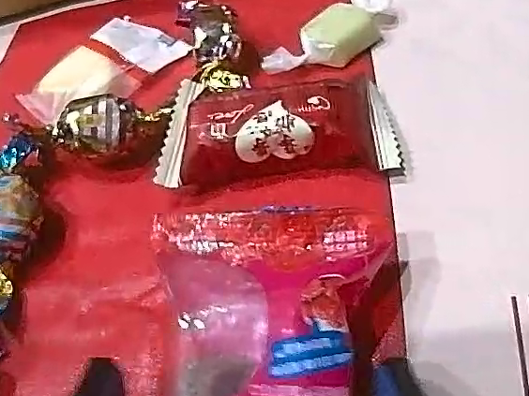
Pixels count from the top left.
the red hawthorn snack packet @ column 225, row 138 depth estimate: 0.156 m.
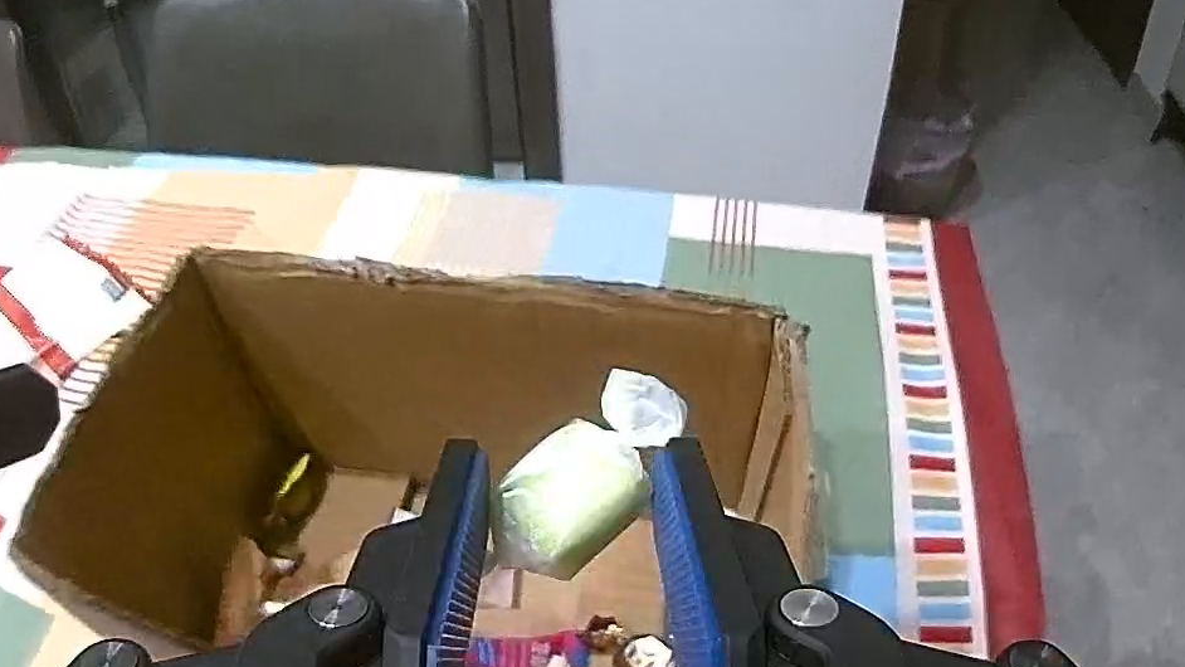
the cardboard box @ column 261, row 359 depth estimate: 0.318 m.
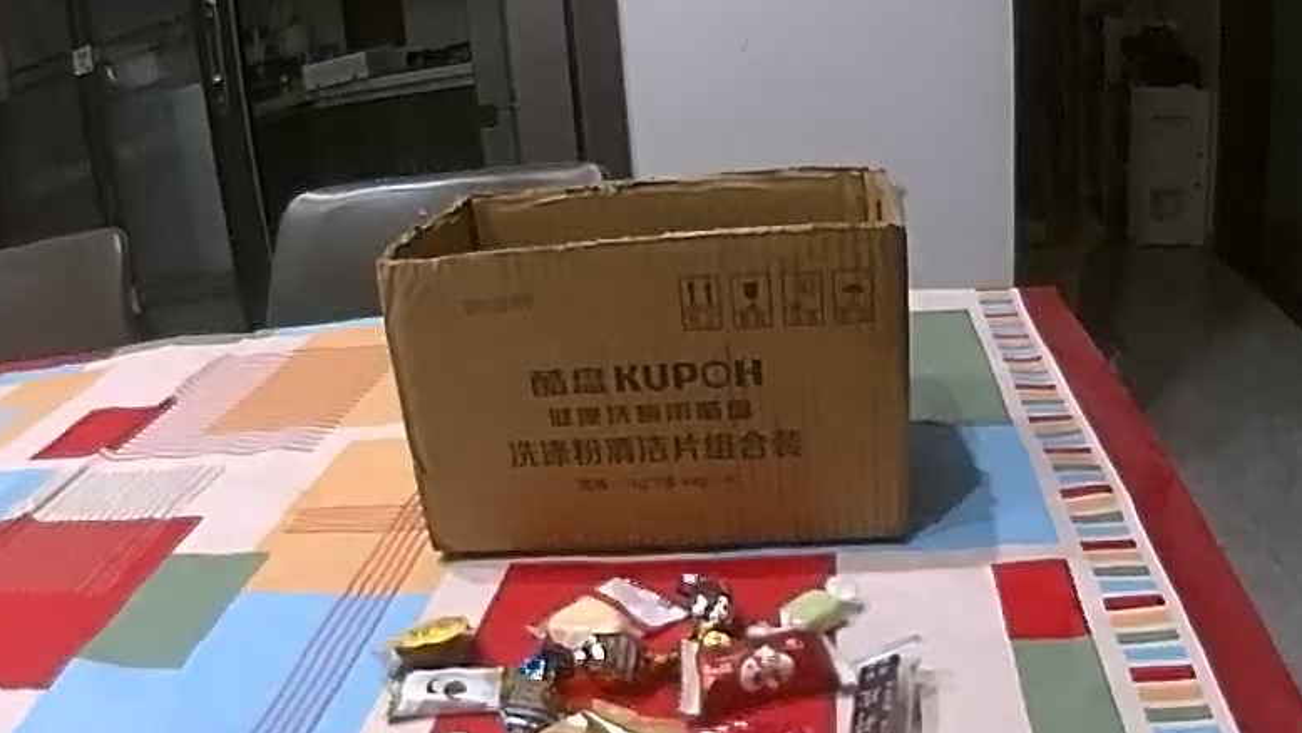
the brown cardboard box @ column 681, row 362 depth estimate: 0.439 m.
